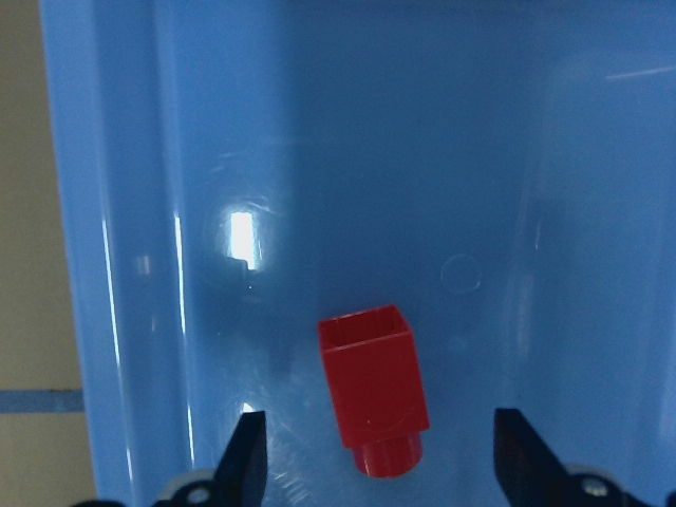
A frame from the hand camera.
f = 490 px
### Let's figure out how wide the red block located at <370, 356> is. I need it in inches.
Approximately 1.2 inches.

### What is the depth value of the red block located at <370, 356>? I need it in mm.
Approximately 163 millimeters.

